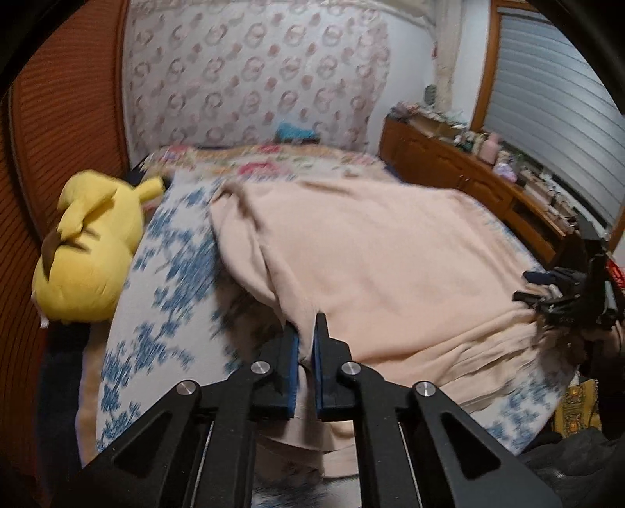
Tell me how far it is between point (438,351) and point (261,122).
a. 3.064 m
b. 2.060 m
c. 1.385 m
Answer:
b. 2.060 m
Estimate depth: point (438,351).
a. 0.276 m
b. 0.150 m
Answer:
b. 0.150 m
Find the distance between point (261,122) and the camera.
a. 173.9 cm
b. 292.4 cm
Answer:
a. 173.9 cm
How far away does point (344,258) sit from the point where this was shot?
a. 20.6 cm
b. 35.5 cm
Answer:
a. 20.6 cm
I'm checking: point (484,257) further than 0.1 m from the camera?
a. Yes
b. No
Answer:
a. Yes
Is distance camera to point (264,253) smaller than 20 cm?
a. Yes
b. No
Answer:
a. Yes
